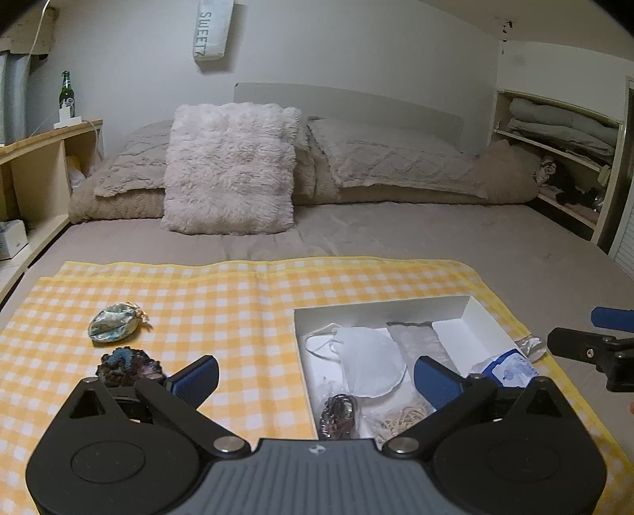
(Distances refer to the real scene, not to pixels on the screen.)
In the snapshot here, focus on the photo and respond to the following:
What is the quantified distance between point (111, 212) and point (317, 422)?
814 millimetres

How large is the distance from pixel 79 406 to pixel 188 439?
1.74 inches

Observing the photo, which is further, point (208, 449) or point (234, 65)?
point (234, 65)

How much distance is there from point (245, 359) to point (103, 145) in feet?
3.73

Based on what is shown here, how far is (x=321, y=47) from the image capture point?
90.7 centimetres

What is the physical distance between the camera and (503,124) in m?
1.25

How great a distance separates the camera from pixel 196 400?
0.369 feet

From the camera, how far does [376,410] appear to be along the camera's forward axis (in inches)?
13.22

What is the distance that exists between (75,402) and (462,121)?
1.74 m

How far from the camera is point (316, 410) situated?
0.33 metres

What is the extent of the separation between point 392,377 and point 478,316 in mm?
209

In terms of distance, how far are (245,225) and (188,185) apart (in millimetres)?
187

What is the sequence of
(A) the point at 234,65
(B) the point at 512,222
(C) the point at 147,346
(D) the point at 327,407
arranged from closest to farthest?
(D) the point at 327,407
(C) the point at 147,346
(A) the point at 234,65
(B) the point at 512,222

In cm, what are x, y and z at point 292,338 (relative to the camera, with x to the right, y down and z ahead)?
(-3.6, 7.4, 43.9)

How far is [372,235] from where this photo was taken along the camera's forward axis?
2.507 feet

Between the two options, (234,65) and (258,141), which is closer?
(258,141)

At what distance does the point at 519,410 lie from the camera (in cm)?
6.6

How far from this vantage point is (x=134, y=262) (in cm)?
56.5

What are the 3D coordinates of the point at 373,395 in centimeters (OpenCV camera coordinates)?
(6.9, 12.7, 33.5)

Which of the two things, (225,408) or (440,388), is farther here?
(225,408)

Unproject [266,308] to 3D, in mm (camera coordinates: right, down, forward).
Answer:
(-84, 31, 495)

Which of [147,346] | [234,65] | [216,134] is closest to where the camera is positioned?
[147,346]

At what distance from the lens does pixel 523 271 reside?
0.67 metres
